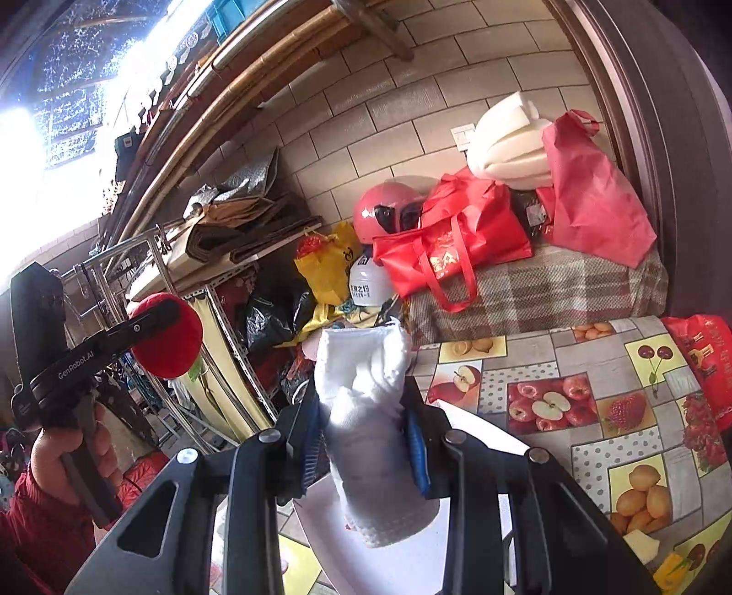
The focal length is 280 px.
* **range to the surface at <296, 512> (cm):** 30.9
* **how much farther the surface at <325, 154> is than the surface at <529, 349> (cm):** 45.0
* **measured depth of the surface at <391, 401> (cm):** 9.7
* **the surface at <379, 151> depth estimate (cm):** 85.4
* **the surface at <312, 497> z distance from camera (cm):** 33.5
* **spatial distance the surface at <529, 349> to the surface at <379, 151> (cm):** 76.9
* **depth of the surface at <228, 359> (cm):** 102.5
